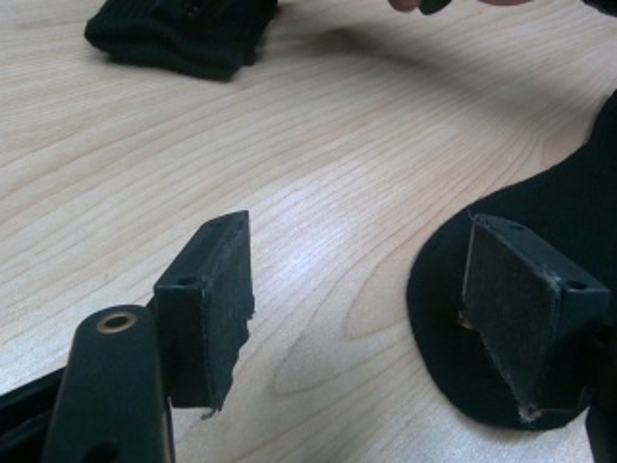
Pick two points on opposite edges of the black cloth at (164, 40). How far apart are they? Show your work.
Physical size ≈ 8.5 cm
Endpoints: (87, 40), (259, 40)
Apparent size = 259 − 87 = 172 px
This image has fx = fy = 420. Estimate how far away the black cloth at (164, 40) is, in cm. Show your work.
Depth = focal length × physical size / apparent size = 420 × 8.5 / 172 = 20.8 cm
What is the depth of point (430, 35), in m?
0.294
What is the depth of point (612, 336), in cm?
6.6
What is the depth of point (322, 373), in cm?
12.3
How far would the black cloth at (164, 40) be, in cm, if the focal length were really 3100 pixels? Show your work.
Depth = focal length × physical size / apparent size = 3100 × 8.5 / 172 = 153.2 cm
